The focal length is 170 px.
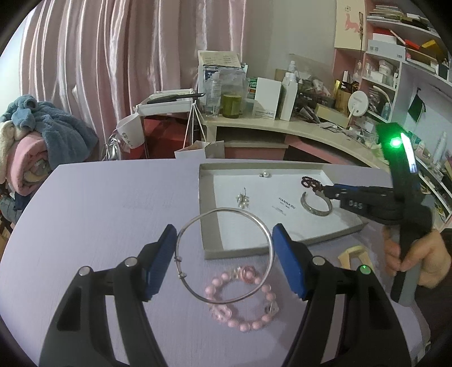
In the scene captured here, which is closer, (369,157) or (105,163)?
(105,163)

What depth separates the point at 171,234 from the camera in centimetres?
11.0

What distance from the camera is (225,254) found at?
20.5 cm

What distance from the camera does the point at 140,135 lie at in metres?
0.556

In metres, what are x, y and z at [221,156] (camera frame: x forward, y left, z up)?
(0.706, 0.018, 0.115)

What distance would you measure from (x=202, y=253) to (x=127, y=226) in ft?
0.424

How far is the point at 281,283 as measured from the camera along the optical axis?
18.9 cm

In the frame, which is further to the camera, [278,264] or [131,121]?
[131,121]

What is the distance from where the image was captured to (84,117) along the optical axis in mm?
765

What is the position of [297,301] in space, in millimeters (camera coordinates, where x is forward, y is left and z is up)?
(167, -90, -146)

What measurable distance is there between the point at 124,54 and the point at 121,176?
0.787 m

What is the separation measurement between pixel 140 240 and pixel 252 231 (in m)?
0.167

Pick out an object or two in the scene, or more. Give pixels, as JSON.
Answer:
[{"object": "grey tray", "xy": [207, 220]}, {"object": "yellow watch band", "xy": [353, 253]}, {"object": "pink bead bracelet", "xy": [243, 299]}, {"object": "thin silver bangle", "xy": [270, 239]}]

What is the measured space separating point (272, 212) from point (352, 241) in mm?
165

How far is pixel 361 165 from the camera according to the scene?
63.0 cm

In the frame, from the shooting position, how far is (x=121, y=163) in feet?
1.227

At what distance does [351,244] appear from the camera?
0.764 feet

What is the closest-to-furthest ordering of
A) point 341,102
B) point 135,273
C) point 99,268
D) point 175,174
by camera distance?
point 135,273 → point 99,268 → point 175,174 → point 341,102
